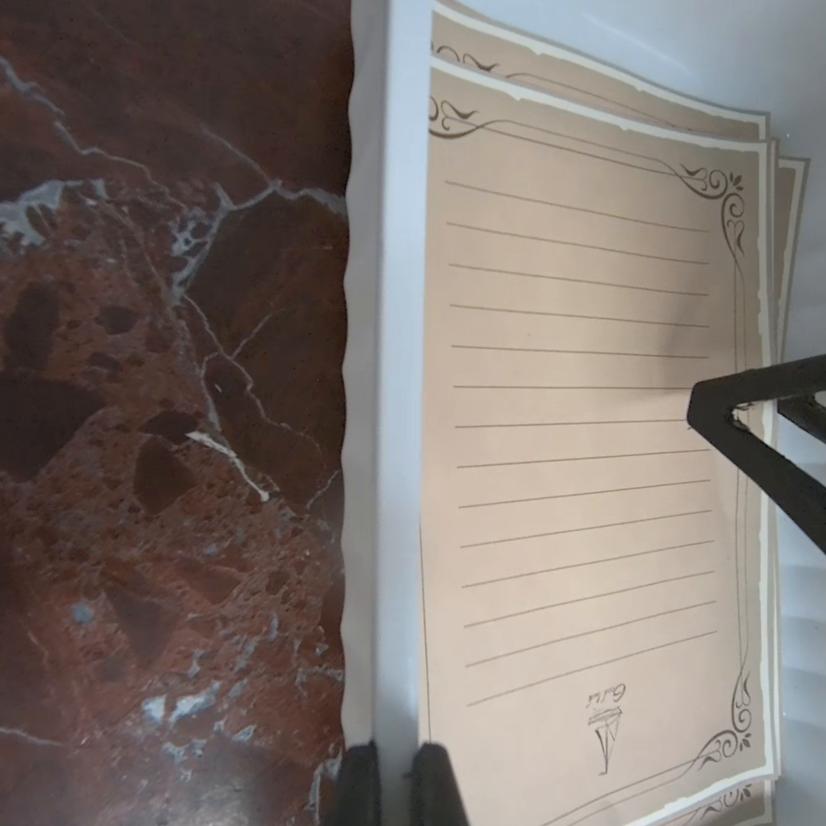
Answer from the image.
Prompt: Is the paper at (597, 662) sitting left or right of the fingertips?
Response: Right.

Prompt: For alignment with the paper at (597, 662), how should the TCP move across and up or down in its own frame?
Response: Right 7.2 cm, down 5.9 cm.

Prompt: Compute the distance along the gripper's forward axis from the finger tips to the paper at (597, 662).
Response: 8.2 cm.

